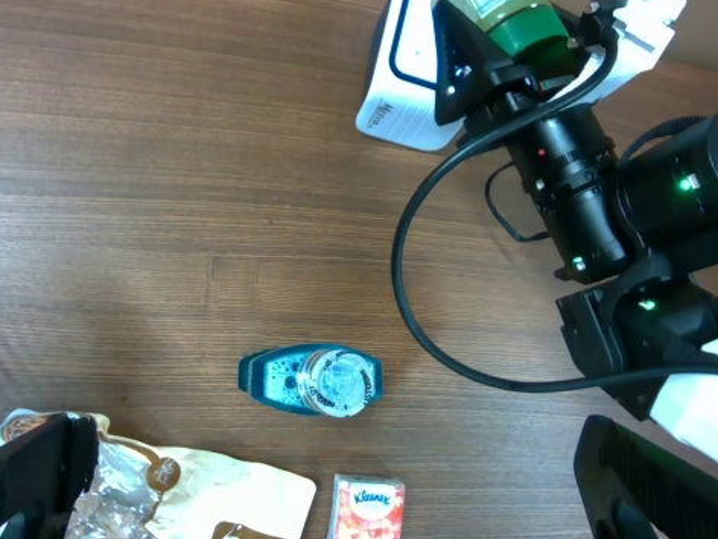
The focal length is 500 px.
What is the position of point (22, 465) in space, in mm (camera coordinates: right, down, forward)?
(-53, 31, 74)

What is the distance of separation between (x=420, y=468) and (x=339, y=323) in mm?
138

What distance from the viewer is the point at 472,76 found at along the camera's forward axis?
31.5 cm

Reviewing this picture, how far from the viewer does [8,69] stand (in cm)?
37.7

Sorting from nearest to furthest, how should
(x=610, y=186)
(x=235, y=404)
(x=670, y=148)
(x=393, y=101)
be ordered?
(x=670, y=148), (x=610, y=186), (x=235, y=404), (x=393, y=101)

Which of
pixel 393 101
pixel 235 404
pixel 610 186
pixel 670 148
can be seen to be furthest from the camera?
pixel 393 101

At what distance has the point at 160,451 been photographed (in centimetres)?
35.2

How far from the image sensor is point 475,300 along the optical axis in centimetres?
46.1

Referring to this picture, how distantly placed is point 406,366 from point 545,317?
0.493ft

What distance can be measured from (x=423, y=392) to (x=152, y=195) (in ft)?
0.919

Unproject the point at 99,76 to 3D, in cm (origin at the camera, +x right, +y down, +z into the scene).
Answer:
(-21.7, -16.1, 39.8)

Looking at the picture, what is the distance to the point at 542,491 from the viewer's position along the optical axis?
44.4cm

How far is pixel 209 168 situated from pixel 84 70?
130mm

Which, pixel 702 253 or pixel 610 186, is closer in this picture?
pixel 702 253

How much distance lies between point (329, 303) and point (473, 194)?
182mm

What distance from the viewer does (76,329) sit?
14.00 inches

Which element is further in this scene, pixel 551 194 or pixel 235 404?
pixel 235 404

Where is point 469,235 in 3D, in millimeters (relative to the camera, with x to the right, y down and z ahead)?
(103, -32, 472)

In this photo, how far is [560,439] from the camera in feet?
1.505

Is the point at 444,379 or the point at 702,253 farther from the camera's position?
the point at 444,379

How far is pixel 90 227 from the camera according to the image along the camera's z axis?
373 mm

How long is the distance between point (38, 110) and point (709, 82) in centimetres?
72.6

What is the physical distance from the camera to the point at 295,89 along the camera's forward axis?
449 mm
